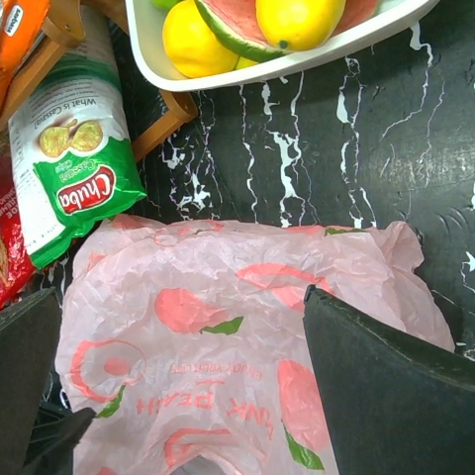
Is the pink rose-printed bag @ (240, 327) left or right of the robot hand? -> Right, I think.
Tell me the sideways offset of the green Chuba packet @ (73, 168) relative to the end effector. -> About 0.099 m to the left, I think.
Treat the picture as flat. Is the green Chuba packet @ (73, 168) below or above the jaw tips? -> In the picture, the green Chuba packet @ (73, 168) is above the jaw tips.
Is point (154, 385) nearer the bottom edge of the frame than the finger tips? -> Yes.
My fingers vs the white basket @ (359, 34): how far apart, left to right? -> 0.118 m to the right or so.
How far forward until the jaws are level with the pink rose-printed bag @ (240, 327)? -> Looks like 0.085 m.
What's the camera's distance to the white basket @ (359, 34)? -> About 0.278 m from the camera.
